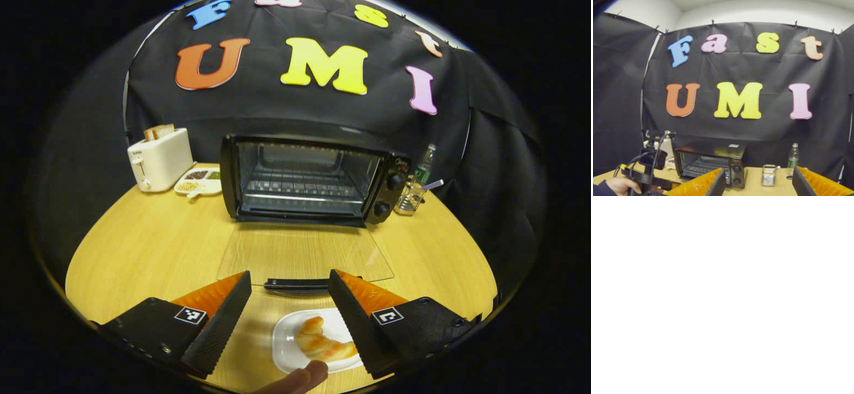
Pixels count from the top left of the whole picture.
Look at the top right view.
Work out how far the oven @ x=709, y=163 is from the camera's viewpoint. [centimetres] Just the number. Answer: 74.8
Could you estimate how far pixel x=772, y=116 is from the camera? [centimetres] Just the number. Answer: 94.2
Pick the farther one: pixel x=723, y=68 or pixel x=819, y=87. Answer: pixel x=723, y=68
